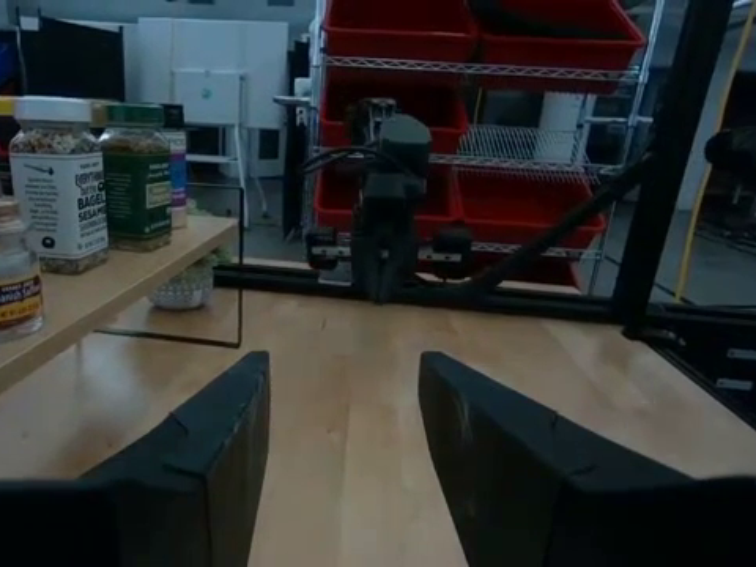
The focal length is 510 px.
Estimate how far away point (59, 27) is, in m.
4.37
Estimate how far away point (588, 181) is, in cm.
196.5
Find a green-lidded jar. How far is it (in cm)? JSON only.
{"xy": [134, 142], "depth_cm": 35.4}
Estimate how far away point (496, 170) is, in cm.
203.5
